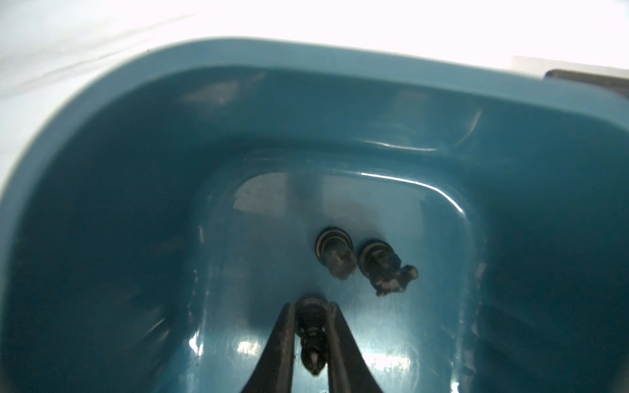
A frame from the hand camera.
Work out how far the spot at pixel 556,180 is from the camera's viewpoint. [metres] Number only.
0.067
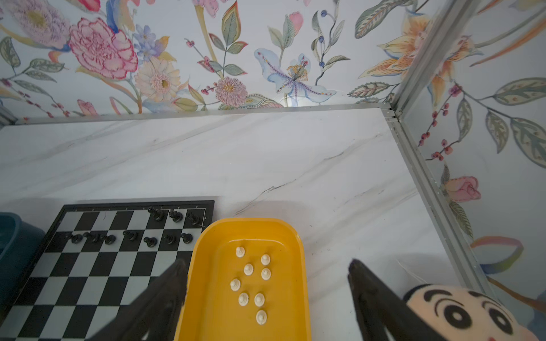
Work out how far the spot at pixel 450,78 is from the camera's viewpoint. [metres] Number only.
0.391
